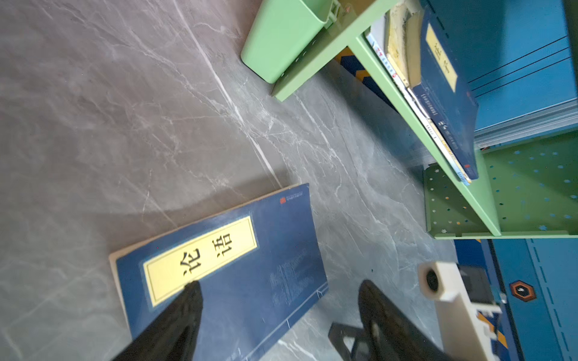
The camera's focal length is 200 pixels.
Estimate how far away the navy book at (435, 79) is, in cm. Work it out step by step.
Real span: about 21.1 cm
Edge pixels: (408, 20), (476, 166)
Apparent span = sqrt((476 - 408)^2 + (166 - 20)^2) = 161 px
Depth = focal length * real span / apparent span = 200 * 21.1 / 161 = 26.2 cm
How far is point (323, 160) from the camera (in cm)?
31.9
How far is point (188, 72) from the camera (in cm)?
21.5
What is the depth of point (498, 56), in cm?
41.8
